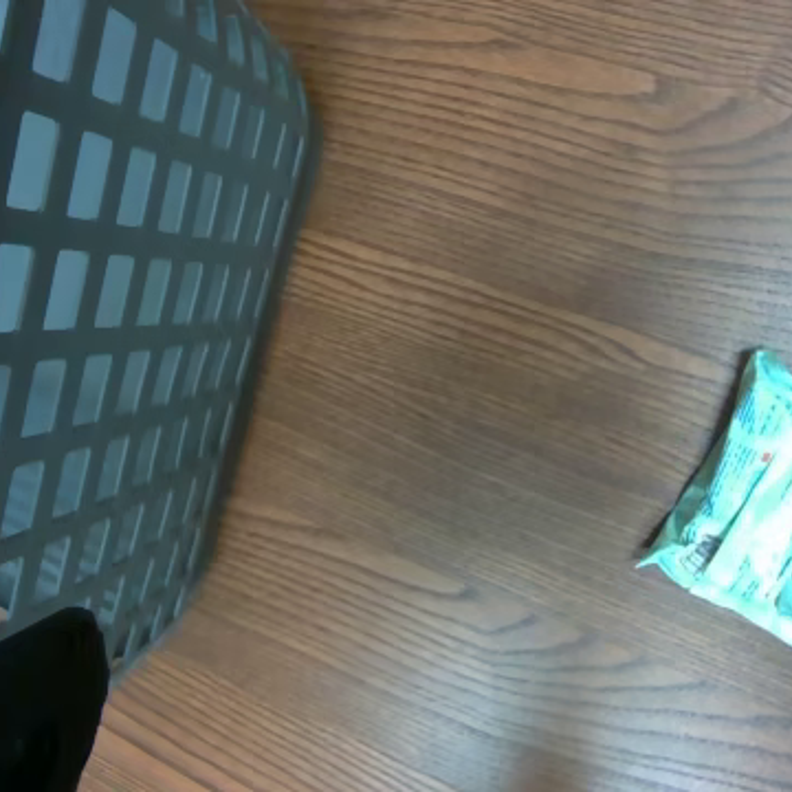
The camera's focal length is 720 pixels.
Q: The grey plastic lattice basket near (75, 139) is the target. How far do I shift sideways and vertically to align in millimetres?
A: left by 113; up by 49
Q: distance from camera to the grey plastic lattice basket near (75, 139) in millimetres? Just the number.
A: 206
